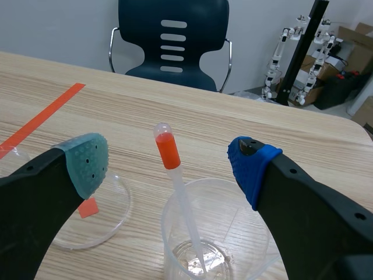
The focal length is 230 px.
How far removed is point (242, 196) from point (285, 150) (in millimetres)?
203

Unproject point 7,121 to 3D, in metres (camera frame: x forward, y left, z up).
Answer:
(0.334, 0.271, 0.025)

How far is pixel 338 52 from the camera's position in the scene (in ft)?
5.73

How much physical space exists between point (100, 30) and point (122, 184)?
0.94m

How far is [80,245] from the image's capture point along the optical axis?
0.713 ft

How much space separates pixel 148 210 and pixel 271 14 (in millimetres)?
1468

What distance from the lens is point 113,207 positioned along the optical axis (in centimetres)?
25.1

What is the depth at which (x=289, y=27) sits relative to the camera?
1.45 metres

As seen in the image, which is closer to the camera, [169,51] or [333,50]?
[169,51]

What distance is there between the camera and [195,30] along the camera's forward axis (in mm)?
941

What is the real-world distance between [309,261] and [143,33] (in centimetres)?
102.1

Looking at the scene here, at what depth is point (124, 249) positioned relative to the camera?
22.0cm

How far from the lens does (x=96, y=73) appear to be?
18.12 inches

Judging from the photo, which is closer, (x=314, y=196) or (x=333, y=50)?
(x=314, y=196)

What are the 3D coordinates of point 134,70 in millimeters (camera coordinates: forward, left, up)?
(1056, 258, 314)

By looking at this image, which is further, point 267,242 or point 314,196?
point 267,242

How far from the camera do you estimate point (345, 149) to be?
0.36 meters
